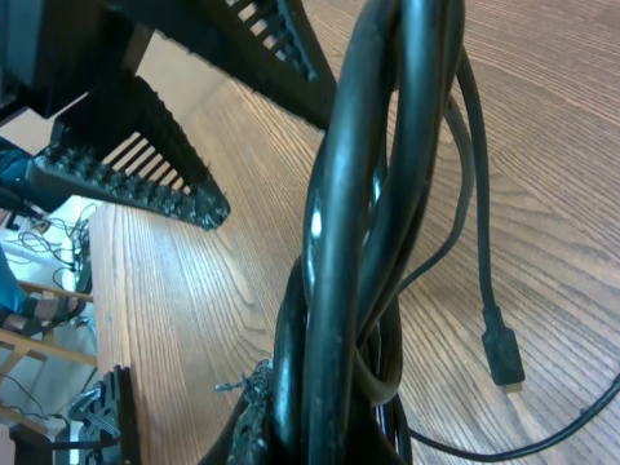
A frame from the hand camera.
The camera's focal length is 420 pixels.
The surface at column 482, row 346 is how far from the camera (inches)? 13.0 in
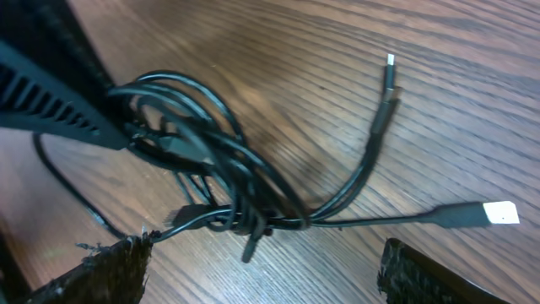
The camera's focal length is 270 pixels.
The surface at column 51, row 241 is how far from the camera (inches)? 13.5 in
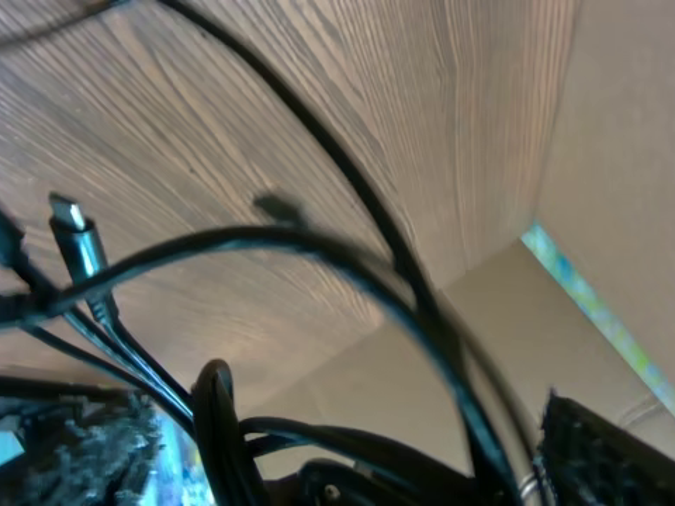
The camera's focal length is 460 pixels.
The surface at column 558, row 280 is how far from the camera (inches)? 39.3 in
